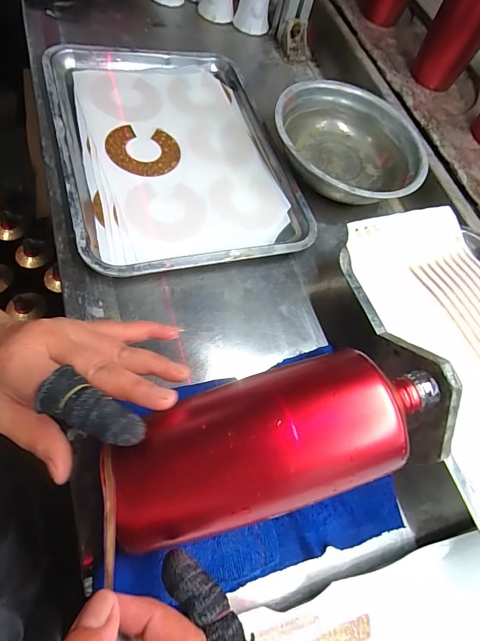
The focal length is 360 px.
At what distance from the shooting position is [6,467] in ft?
0.880

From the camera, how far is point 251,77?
0.613 m

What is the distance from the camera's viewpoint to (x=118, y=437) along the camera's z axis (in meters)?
0.189

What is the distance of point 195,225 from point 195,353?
149 millimetres

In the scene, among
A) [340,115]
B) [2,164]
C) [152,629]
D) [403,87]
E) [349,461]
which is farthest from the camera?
[2,164]

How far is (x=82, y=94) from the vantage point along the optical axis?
17.71 inches

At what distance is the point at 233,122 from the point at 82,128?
0.191 m

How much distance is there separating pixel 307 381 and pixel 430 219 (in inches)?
11.52

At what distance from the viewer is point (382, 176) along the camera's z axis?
490 millimetres

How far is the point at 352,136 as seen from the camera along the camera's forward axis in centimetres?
51.6

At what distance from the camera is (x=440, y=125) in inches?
22.12

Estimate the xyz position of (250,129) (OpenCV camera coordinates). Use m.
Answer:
(0.014, -0.259, 0.496)

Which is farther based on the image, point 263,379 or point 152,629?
point 263,379

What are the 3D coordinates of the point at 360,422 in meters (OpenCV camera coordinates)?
(0.071, 0.061, 0.216)

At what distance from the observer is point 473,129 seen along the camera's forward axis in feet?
1.883

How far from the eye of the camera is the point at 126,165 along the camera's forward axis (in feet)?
1.369

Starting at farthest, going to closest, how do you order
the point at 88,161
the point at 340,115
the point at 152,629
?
the point at 340,115, the point at 88,161, the point at 152,629

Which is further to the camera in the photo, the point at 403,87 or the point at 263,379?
the point at 403,87

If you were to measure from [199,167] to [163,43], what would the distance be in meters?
0.272

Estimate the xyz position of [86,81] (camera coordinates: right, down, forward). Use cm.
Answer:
(-19.6, -30.4, 46.4)

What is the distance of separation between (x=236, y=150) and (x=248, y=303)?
21.8 centimetres

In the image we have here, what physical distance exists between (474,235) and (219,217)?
29.6cm
